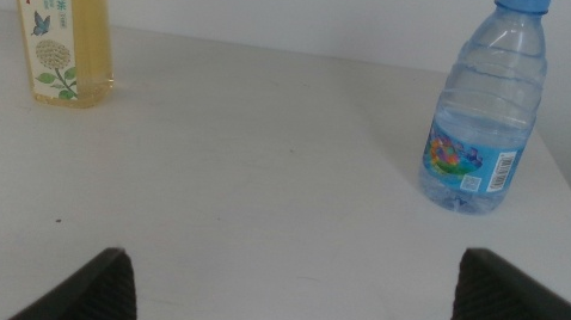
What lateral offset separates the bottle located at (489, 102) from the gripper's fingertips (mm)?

Approximately 137 millimetres to the right.

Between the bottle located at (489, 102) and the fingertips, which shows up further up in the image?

The bottle located at (489, 102) is further up in the image.

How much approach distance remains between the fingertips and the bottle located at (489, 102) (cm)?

Looks like 24.5 centimetres.

